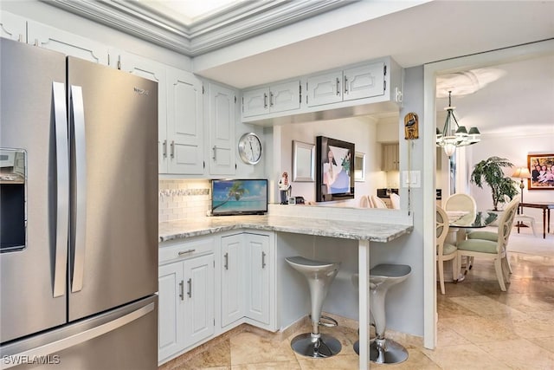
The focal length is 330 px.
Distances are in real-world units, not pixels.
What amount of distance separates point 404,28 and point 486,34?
1.74 ft

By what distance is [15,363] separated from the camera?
1140mm

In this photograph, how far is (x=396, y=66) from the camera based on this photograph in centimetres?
245

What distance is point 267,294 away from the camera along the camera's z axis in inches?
104

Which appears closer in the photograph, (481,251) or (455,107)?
(481,251)

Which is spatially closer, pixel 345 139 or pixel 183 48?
pixel 183 48

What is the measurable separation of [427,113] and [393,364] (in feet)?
5.89

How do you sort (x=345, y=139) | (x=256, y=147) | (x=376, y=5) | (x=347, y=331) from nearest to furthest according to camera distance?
(x=376, y=5), (x=347, y=331), (x=256, y=147), (x=345, y=139)

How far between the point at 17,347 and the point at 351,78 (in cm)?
242

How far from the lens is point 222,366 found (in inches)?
89.7

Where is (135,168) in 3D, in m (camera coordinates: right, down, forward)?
(-0.64, -0.07, 1.52)

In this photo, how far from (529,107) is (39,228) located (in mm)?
6654

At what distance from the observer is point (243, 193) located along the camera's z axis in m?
3.26

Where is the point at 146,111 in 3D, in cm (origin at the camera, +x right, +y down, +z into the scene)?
(-61, -35, 158)

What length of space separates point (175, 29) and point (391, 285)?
7.78 ft

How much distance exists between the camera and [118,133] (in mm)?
1439

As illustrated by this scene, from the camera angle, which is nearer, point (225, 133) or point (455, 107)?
point (225, 133)

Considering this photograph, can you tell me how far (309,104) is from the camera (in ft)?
9.02

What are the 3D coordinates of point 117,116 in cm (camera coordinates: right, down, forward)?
(-68, -29, 143)

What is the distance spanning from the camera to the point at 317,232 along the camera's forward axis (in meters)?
2.30

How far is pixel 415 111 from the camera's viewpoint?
2.55 meters

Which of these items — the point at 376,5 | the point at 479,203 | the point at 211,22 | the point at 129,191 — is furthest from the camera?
the point at 479,203

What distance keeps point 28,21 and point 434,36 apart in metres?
2.31
